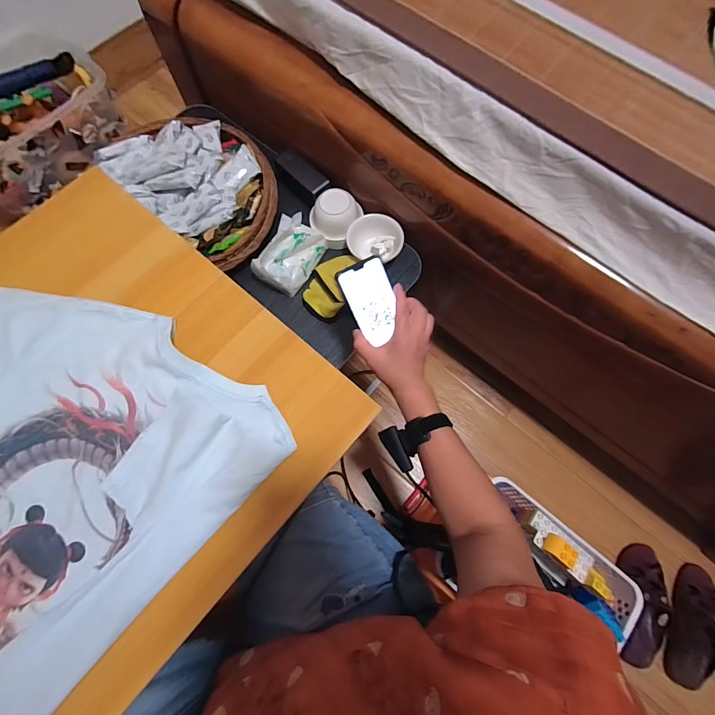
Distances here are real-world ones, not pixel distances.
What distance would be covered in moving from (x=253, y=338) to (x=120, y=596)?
321 mm

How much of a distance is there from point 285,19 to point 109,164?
1.421 feet

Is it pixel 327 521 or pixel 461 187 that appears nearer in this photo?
pixel 327 521

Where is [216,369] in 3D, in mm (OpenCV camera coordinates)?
(-184, 18, 464)

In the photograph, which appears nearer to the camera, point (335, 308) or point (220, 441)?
point (220, 441)

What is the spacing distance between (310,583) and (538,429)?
0.742m

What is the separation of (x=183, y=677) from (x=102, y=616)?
0.155 meters

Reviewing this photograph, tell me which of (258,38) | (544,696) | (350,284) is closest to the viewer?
(544,696)

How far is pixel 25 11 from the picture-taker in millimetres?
1047

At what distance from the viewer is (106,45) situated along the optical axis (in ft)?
3.937

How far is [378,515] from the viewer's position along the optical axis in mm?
857

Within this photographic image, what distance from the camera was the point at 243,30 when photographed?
2.199ft

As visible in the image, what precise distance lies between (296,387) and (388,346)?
0.147m

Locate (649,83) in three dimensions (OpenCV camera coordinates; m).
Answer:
(0.380, -0.355, 0.467)

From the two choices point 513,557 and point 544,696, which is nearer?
point 544,696

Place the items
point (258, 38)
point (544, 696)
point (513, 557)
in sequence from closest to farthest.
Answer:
1. point (544, 696)
2. point (513, 557)
3. point (258, 38)

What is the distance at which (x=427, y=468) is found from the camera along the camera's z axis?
1.578ft

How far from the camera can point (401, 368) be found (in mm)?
512

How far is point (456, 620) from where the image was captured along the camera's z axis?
0.925 ft

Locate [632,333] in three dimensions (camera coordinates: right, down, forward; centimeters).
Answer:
(41.2, -3.5, 52.5)

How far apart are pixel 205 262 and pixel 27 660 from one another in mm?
496

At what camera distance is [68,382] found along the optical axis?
18.19 inches

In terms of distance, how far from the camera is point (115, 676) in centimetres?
35.1
